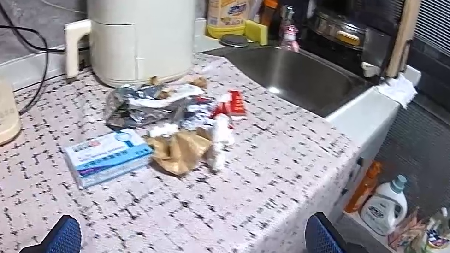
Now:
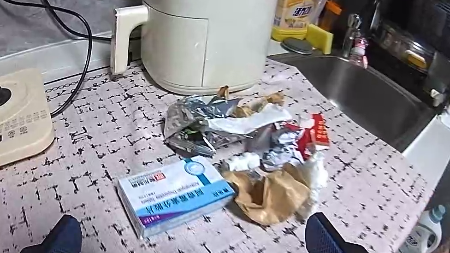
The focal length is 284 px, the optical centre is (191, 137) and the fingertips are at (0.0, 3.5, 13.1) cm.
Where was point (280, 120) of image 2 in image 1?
[191, 95]
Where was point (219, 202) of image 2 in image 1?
[141, 159]
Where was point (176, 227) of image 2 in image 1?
[108, 180]
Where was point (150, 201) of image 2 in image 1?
[86, 159]
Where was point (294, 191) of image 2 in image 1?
[196, 143]
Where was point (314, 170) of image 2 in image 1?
[215, 127]
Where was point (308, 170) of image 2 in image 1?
[213, 129]
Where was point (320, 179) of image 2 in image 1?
[220, 134]
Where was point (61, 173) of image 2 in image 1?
[26, 153]
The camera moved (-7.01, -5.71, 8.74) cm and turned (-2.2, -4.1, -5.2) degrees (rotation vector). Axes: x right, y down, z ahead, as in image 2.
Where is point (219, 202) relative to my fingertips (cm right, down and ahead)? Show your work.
In image 1: (141, 159)
Lens distortion: small
Without the rotation = (141, 159) rotated by (2.2, 4.1, 5.2) degrees = (161, 144)
Shift in x = 161 - 219 = -58 px
Pixels from centre = 161 - 191 = -30 px
Depth = (focal length · move right - pixels from centre · move ahead) / shift = (284 · (-7.01) - (-30) · 8.74) / (-58) = (-1990.84 - (-262.2)) / (-58) = -1728.64 / (-58) = 29.8 cm
Right of the camera ≈ 3.0 cm
Down from the camera ≈ 7.0 cm
From the fingertips = (right, down, depth) - fingertips = (3.0, 7.0, 29.8) - (0.0, 3.5, 13.1) = (3.0, 3.5, 16.7) cm
Between the fingers? no
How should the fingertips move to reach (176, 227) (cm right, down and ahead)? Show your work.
In image 1: (108, 180)
Lens distortion: small
Without the rotation = (108, 180) rotated by (2.2, 4.1, 5.2) degrees = (127, 162)
Shift in y = 162 - 227 = -65 px
Pixels from centre = 162 - 137 = 25 px
Depth = (focal length · move down - pixels from centre · move ahead) / shift = (284 · (-5.71) - 25 · 8.74) / (-65) = (-1621.64 - 218.5) / (-65) = -1840.14 / (-65) = 28.3 cm
Right of the camera ≈ -1.5 cm
Down from the camera ≈ 9.3 cm
From the fingertips = (right, down, depth) - fingertips = (-1.5, 9.3, 28.3) - (0.0, 3.5, 13.1) = (-1.5, 5.8, 15.2) cm
Between the fingers? no
